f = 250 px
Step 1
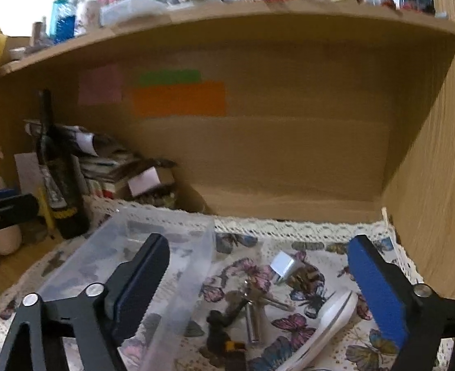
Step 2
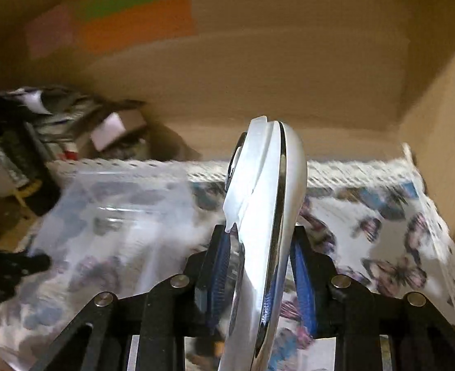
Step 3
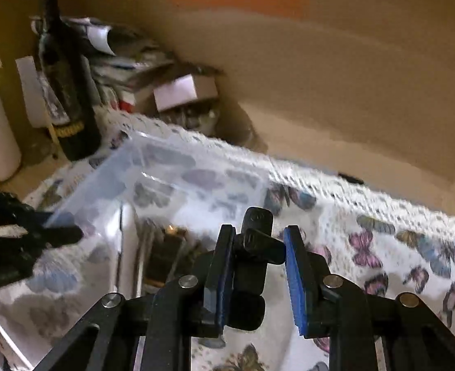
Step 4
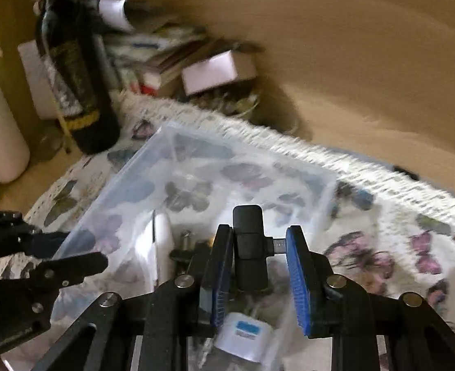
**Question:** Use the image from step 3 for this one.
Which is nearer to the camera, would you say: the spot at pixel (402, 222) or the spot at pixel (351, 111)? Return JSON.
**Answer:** {"result": "spot at pixel (402, 222)"}

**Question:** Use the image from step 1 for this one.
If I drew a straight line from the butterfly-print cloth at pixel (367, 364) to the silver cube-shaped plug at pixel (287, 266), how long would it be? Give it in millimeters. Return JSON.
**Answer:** {"result_mm": 166}

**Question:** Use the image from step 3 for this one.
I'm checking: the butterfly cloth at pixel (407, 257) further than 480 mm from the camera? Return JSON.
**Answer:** {"result": false}

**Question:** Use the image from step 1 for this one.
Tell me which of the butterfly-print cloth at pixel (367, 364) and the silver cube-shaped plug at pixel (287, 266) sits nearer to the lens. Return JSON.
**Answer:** {"result": "butterfly-print cloth"}

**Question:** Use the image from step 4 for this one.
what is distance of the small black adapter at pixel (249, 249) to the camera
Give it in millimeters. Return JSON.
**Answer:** {"result_mm": 118}

